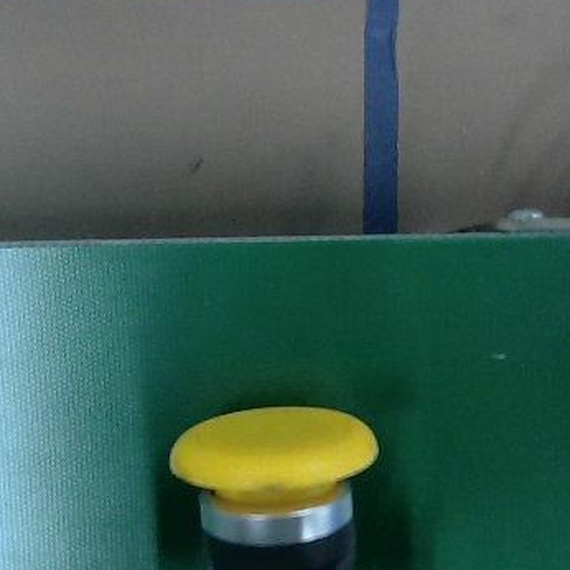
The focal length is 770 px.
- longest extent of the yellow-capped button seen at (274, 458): 41 mm
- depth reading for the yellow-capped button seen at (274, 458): 145 mm
